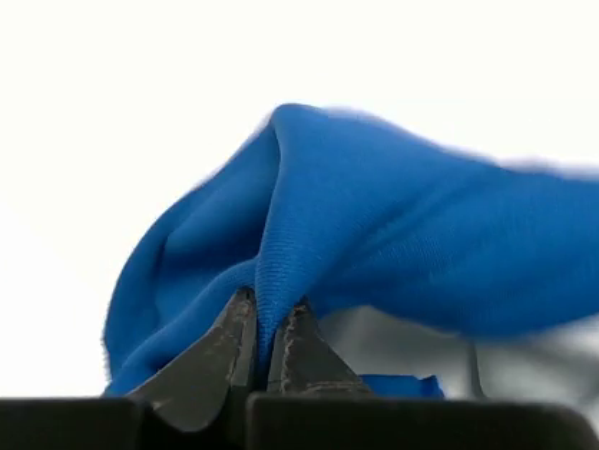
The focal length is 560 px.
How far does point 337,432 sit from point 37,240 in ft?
1.091

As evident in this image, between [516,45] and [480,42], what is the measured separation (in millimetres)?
33

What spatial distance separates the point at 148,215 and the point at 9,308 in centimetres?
9.4

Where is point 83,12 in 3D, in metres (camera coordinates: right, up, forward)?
(-0.141, 0.139, 0.369)

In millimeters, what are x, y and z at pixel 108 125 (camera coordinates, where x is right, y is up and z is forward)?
(-120, 62, 354)

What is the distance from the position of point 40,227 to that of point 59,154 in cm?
4.7

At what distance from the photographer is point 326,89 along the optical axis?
40.0cm

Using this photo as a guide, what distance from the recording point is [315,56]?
0.404 meters

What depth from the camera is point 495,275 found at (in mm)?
175

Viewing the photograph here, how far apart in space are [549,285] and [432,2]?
32.1 centimetres

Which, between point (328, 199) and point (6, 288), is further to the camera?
point (6, 288)

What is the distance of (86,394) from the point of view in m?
0.312

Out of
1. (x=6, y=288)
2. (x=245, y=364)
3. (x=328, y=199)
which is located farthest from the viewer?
(x=6, y=288)

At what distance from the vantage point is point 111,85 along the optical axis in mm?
361

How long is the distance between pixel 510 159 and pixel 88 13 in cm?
31.6

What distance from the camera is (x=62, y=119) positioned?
348 mm

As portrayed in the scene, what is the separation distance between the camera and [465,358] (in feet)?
0.870

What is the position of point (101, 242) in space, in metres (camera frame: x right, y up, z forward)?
(-0.119, -0.011, 0.336)

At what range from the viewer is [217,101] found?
1.238 ft

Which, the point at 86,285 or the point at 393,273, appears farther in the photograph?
the point at 86,285

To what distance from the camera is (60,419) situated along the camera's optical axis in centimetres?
3.4

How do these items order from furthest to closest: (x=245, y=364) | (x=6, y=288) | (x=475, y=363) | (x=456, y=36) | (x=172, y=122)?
(x=456, y=36)
(x=172, y=122)
(x=6, y=288)
(x=475, y=363)
(x=245, y=364)

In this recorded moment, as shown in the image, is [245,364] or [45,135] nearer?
[245,364]
